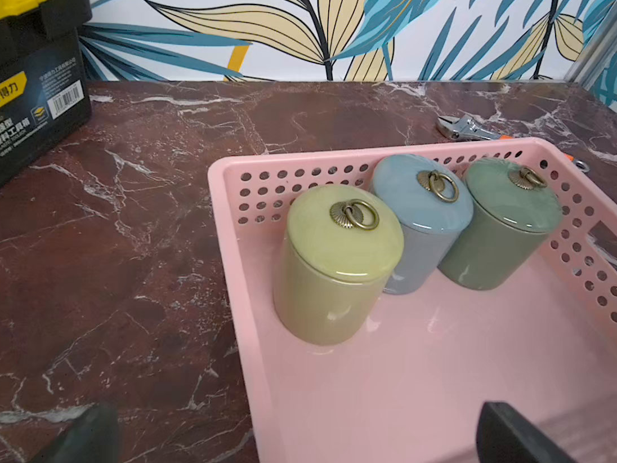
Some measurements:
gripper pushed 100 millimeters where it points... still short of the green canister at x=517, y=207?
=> yes
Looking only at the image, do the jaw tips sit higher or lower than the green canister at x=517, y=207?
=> In the image, the jaw tips appear lower than the green canister at x=517, y=207.
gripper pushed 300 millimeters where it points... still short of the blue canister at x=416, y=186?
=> no
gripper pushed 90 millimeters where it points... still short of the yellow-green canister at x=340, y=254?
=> yes
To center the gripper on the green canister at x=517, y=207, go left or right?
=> From what I can see, right.
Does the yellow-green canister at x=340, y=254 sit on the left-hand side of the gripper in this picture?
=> no
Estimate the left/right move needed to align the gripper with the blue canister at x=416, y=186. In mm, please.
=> Roughly 89 millimeters right for the blue canister at x=416, y=186.
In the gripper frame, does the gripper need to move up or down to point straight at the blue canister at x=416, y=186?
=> In the end effector's frame, pointing straight at the blue canister at x=416, y=186 requires the gripper to move down.
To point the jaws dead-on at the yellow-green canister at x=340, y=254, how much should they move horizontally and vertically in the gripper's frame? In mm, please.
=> The sideways and vertical offset from the gripper's axis to the yellow-green canister at x=340, y=254 is 27 millimeters right and 41 millimeters down.
